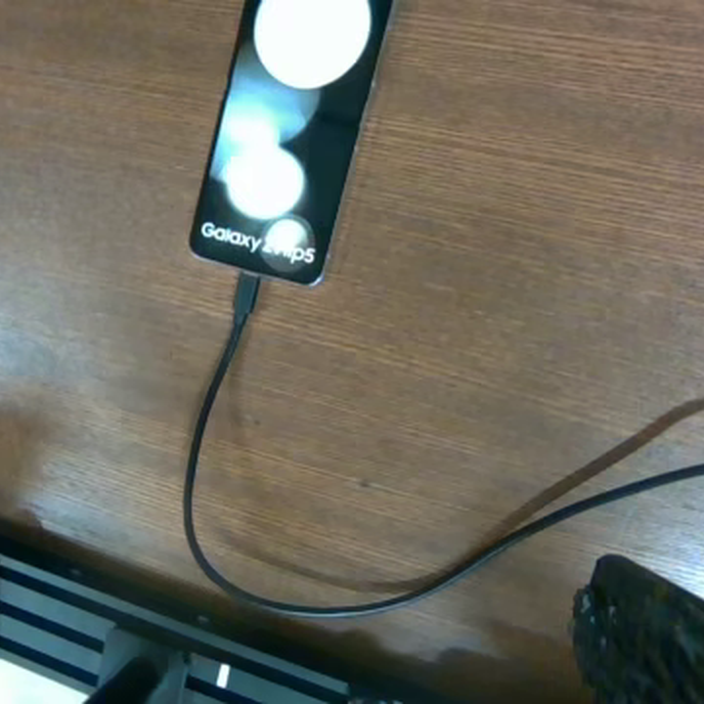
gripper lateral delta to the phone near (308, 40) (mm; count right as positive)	+8
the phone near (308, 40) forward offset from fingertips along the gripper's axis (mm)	257
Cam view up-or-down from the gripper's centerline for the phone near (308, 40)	up
